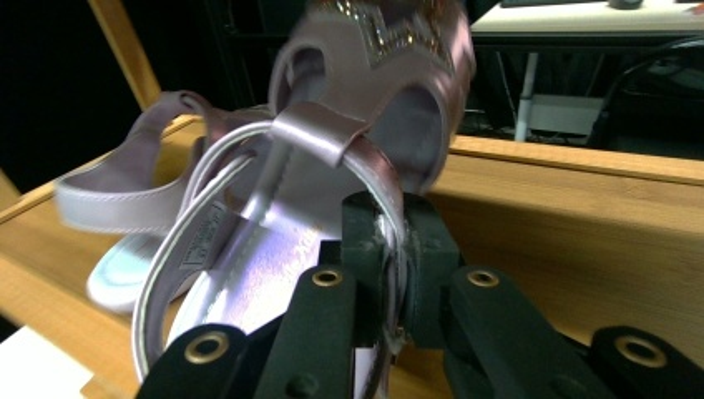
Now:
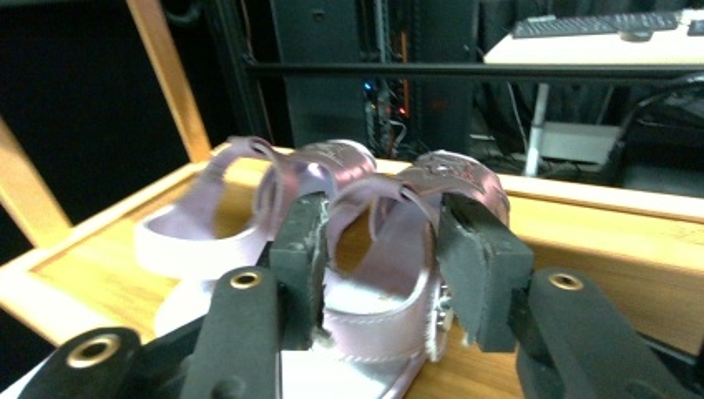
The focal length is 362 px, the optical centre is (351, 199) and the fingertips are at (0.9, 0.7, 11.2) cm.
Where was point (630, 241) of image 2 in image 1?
[573, 197]
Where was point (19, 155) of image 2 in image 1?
out of view
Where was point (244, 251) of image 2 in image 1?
[166, 204]
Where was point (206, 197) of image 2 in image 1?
[142, 155]
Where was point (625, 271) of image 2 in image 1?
[563, 226]
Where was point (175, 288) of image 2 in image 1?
[111, 248]
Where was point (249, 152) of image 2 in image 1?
[180, 107]
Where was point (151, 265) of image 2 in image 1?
[77, 221]
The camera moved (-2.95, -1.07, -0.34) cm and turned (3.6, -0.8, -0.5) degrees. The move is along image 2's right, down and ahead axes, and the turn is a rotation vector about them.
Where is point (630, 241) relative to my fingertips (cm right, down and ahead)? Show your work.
Match in image 1: (573, 197)
Lens distortion: small
With the camera's turn undone = (573, 197) rotated by (-3.6, 0.8, 0.5) degrees = (580, 222)
Parallax in x = 580 - 630 = -50 px
Pixels from centre = 580 - 351 = 229 px
Depth = (focal length * move right - pixels from centre * move ahead) / parallax = (362 * (-2.95) - 229 * (-0.34)) / (-50) = (-1067.9 - (-77.86)) / (-50) = -990.04 / (-50) = 19.8 cm
Right of the camera ≈ 15.4 cm
Down from the camera ≈ 2.4 cm
From the fingertips = (right, down, depth) - fingertips = (15.4, 2.4, 19.8) - (0.9, 0.7, 11.2) = (14.5, 1.7, 8.6) cm
Between the fingers? no
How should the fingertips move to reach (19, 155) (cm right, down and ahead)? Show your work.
Match in image 1: out of view, so can't triangulate
Depth by eye ≈ 23.6 cm
Right of the camera ≈ -21.9 cm
Down from the camera ≈ -2.9 cm
From the fingertips = (right, down, depth) - fingertips = (-21.9, -2.9, 23.6) - (0.9, 0.7, 11.2) = (-22.8, -3.6, 12.4) cm
Between the fingers? no
